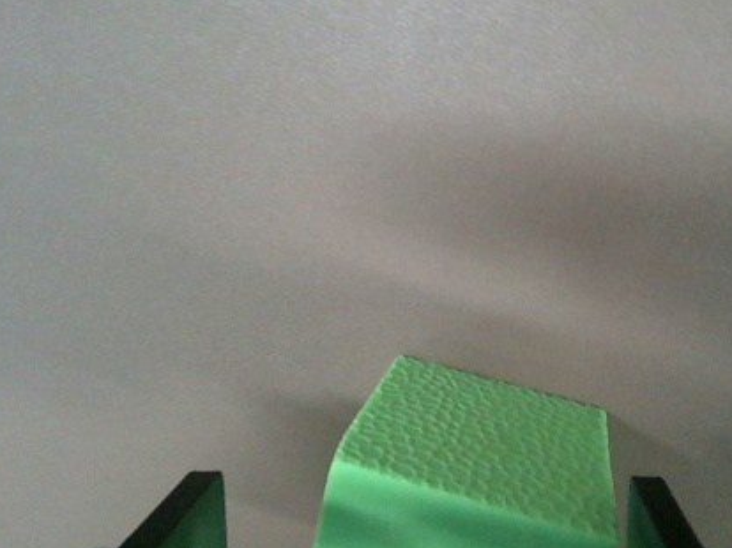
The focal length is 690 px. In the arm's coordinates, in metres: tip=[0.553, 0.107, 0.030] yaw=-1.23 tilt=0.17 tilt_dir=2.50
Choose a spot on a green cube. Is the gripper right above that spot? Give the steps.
Green cube: pixel (460, 527)
Where the gripper would land: (427, 510)
Offset right in the image: about 0.014 m
Offset up in the image: about 0.018 m (as if seen from straight overhead; perspective puts the point's pixel below the landing spot)
Image right, in the arm's axes = (cos(yaw), sin(yaw)) = (cos(-1.23), sin(-1.23)) = (0.334, -0.942)
Image up, in the arm's axes = (-sin(yaw), cos(yaw)) = (0.942, 0.334)
Move = offset right * image right + offset up * image up = 0.014 * (0.334, -0.942) + 0.018 * (0.942, 0.334) = (0.022, -0.007) m
Target = tip + move = (0.553, 0.107) + (0.022, -0.007) = (0.575, 0.100) m
Distance to move = sqrt(0.022^2 + (-0.007)^2) = 0.023 m
Lined up (within 0.02 m)? 0.023 >= 0.02, so no
